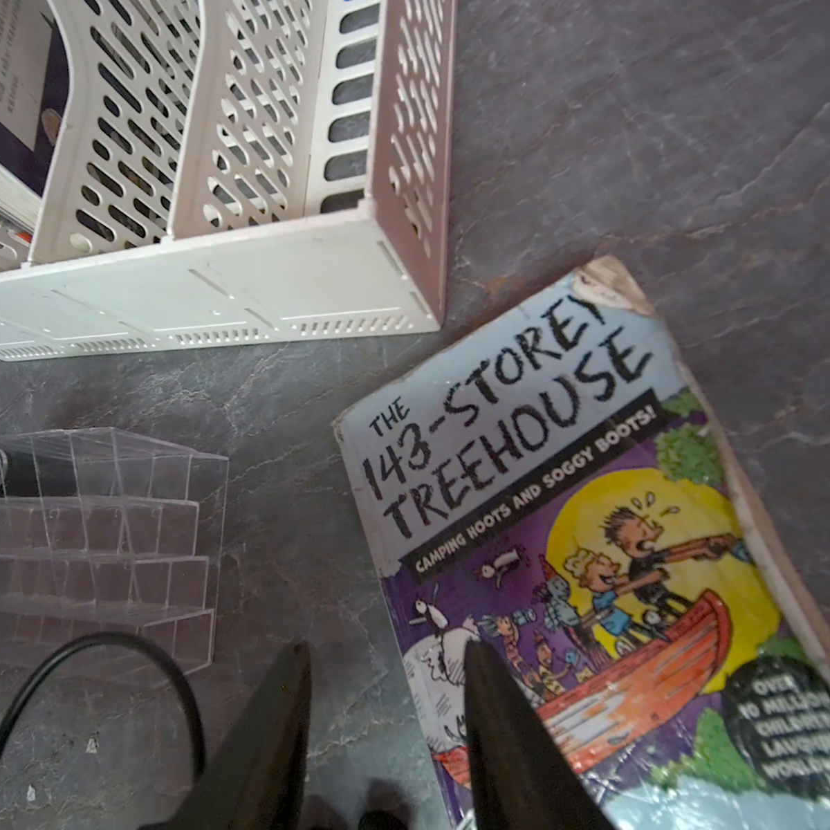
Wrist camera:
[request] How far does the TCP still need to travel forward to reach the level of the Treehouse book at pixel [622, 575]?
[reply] 4.7 cm
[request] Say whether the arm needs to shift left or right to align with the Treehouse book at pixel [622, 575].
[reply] right
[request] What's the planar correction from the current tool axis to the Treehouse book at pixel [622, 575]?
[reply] right by 7.6 cm, then down by 2.2 cm
